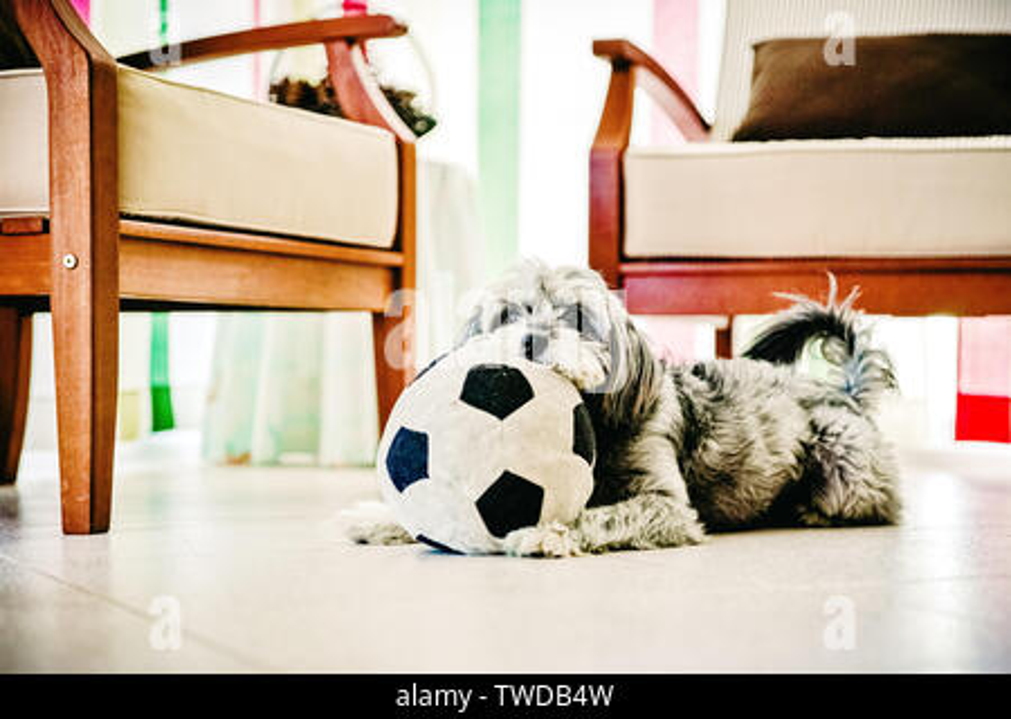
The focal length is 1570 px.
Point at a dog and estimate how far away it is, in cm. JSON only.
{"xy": [699, 419], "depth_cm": 158.3}
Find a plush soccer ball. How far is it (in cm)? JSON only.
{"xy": [486, 450], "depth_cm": 136.1}
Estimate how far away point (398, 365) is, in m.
1.913
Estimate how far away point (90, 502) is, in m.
1.491
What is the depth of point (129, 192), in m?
1.529
